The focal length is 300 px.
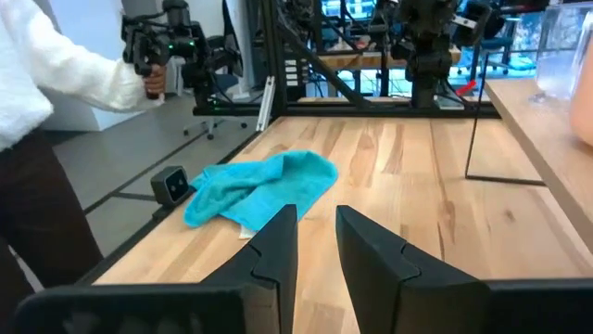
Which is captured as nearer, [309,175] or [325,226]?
[325,226]

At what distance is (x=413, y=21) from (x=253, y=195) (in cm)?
38.2

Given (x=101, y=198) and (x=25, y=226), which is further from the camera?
(x=101, y=198)

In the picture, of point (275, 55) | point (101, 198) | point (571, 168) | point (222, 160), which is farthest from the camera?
point (101, 198)

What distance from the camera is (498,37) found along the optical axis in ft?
13.362

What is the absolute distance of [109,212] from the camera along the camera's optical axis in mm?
2063

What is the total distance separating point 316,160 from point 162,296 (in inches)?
18.80

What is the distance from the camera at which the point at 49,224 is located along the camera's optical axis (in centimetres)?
72.3

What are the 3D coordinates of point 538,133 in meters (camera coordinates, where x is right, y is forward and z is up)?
(0.188, 0.231, 0.025)

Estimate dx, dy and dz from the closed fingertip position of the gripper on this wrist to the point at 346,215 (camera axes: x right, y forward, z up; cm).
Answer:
(0.6, -1.2, 0.2)

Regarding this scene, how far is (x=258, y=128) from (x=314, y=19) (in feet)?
5.604

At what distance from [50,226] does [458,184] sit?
890 mm

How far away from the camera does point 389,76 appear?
65.75 inches

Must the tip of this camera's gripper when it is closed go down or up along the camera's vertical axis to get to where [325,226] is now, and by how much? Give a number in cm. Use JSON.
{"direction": "down", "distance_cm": 6.0}

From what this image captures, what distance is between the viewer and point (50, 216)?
0.723 m

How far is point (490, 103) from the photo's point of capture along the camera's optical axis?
69.6 cm

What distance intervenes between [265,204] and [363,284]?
35.0cm

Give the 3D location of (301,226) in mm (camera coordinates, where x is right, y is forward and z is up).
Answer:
(8, 389, -79)

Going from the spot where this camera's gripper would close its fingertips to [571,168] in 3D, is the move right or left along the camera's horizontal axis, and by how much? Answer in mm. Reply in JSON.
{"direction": "right", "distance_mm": 157}

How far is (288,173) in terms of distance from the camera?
0.495 metres

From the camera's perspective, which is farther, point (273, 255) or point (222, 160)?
point (222, 160)

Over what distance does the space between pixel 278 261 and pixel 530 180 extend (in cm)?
50.1

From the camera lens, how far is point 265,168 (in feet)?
1.553

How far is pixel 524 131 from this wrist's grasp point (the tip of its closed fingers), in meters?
0.219

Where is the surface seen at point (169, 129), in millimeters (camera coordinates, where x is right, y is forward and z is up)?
(-1511, 3602, 424)

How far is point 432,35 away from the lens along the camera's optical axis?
1.867 ft

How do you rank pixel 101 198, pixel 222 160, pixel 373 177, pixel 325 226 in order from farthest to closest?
pixel 101 198 > pixel 222 160 > pixel 373 177 > pixel 325 226
